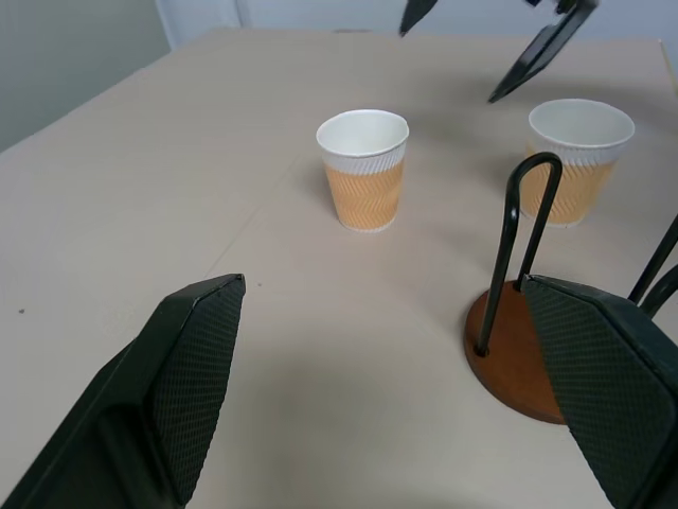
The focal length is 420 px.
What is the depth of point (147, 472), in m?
0.06
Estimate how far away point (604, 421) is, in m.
0.07
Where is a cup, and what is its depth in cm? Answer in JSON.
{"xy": [361, 142], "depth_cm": 36.2}
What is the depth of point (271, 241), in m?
0.38
